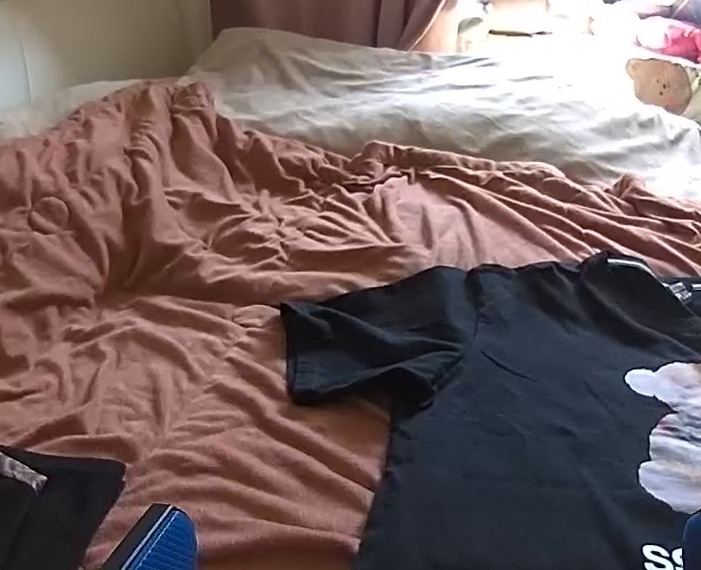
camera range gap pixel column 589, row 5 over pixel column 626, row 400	1299 millimetres.
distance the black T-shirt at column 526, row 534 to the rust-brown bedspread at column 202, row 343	373 millimetres.
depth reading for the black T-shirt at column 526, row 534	350 millimetres.
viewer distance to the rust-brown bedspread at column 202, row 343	589 millimetres.
